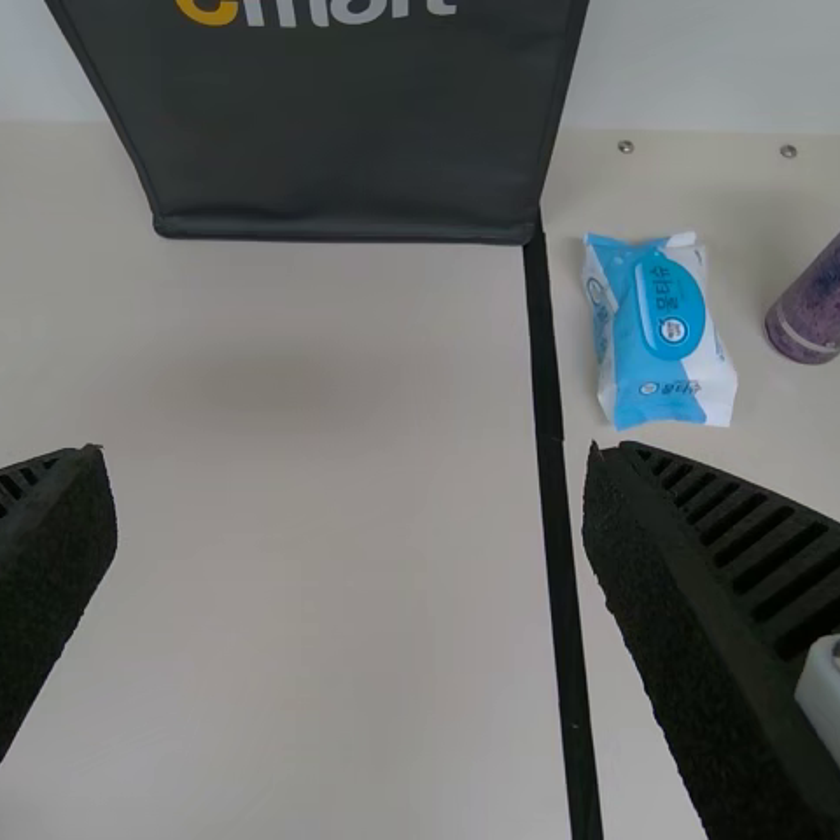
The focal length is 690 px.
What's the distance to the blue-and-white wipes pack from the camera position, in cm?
44.1
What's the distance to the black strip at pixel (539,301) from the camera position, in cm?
51.6
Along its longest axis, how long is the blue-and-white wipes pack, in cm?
12.5
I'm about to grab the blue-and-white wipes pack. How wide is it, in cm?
7.4
